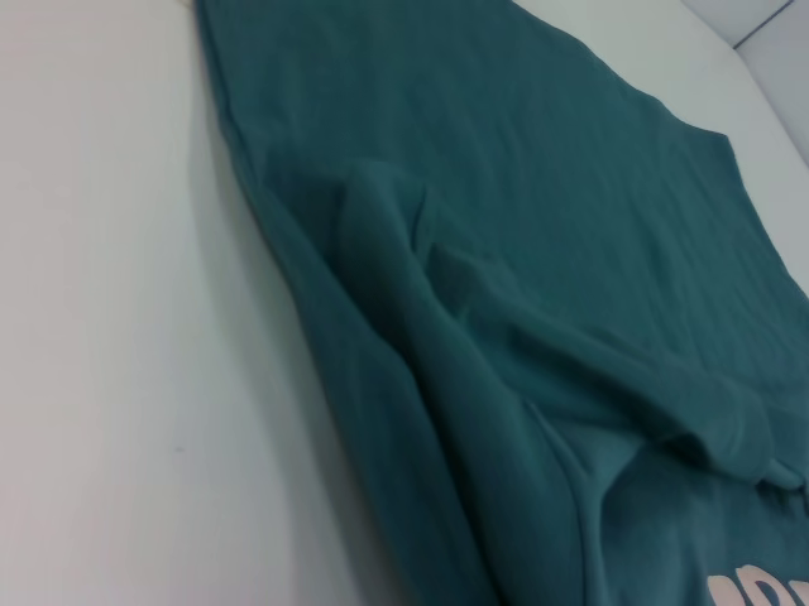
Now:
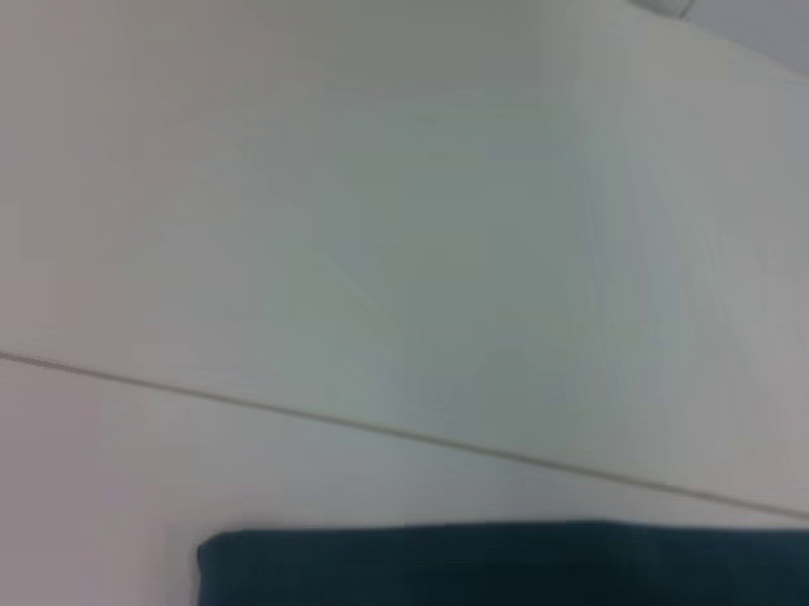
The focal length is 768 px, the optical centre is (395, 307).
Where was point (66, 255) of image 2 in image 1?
out of view
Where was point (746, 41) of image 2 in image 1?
out of view
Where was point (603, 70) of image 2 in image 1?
out of view
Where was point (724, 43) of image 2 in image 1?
out of view
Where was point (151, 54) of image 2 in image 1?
out of view
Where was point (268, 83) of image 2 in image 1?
out of view
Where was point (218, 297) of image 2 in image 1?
out of view
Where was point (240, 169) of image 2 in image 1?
out of view
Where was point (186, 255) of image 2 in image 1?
out of view
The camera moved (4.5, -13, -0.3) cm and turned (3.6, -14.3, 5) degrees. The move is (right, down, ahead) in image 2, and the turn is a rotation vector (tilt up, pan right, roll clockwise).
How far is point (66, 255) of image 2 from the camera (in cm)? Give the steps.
Match in image 1: out of view, so can't triangulate
Depth by eye ~ 31.6 cm
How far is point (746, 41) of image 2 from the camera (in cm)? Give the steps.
Match in image 1: out of view, so can't triangulate
Depth by eye ~ 82.2 cm
